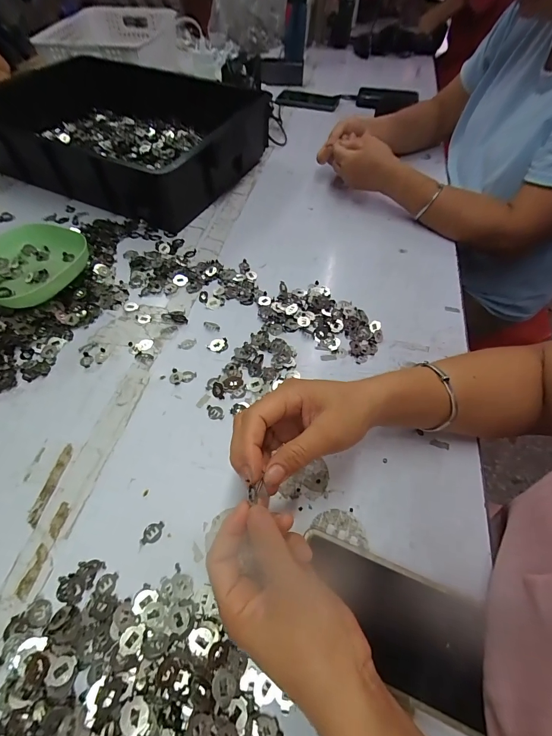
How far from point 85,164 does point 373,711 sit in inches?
28.30

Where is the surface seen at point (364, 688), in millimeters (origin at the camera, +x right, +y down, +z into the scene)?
(51, 187, 187)

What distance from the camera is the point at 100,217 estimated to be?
58.3 cm

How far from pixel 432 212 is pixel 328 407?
18.24 inches

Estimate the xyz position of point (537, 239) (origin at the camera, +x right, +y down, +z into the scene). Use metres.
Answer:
(0.407, -0.198, 0.535)

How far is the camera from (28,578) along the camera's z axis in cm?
27.4

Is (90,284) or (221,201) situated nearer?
(90,284)

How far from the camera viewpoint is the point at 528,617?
21.6 centimetres

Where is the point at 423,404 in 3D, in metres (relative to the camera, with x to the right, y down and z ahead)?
(0.137, 0.035, 0.310)

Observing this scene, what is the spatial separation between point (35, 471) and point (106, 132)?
26.27 inches

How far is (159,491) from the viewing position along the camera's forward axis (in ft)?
1.037

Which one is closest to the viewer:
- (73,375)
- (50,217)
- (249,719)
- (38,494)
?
(249,719)

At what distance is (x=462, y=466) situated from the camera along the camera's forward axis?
0.335m

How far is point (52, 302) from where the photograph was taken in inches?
17.33

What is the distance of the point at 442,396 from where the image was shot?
0.313m

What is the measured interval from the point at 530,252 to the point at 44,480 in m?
0.769

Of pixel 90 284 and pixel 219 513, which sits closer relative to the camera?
pixel 219 513

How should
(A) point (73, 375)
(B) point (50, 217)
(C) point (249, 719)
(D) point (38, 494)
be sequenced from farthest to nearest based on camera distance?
(B) point (50, 217) > (A) point (73, 375) > (D) point (38, 494) > (C) point (249, 719)

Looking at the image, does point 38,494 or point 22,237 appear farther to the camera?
point 22,237

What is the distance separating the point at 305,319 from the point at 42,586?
1.267 feet

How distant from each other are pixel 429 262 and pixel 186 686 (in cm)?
59.2

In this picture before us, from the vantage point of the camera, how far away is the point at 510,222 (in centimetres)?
52.3

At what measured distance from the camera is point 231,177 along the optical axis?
2.114 feet
